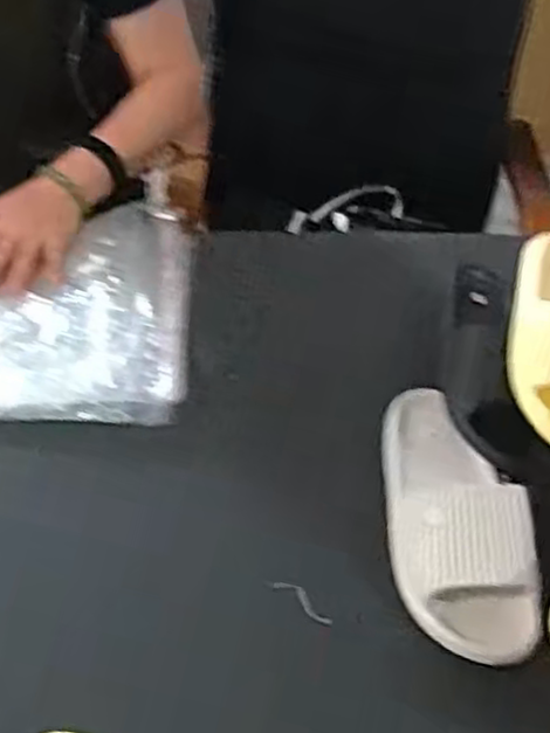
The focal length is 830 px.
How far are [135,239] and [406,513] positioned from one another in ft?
1.55

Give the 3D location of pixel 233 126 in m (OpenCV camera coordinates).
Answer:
(-0.069, -0.404, 1.495)

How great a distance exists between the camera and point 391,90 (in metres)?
1.53

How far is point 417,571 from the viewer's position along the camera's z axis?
0.66 metres

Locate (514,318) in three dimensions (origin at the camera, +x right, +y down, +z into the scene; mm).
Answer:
(220, -42, 768)

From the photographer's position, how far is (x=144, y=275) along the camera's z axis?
0.93 metres

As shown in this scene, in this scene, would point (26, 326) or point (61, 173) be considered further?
point (61, 173)

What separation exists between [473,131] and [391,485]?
995 mm

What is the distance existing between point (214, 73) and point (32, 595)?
1.11m

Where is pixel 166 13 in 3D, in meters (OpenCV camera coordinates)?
(-0.129, -0.420, 1.072)

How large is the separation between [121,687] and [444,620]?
0.26m

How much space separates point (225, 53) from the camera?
145.2 centimetres

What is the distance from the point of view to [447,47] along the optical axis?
1509mm

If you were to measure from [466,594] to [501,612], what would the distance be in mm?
31

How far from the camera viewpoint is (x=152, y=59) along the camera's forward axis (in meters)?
1.08

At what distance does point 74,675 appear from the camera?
0.56m

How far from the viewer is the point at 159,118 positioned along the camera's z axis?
3.662 ft

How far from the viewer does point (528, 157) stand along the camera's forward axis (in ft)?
4.83

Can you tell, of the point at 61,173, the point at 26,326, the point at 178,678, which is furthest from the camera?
the point at 61,173

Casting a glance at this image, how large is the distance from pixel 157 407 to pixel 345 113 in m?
0.92

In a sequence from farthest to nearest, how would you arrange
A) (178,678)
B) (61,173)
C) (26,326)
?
(61,173) > (26,326) > (178,678)

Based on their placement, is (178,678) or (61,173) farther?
(61,173)
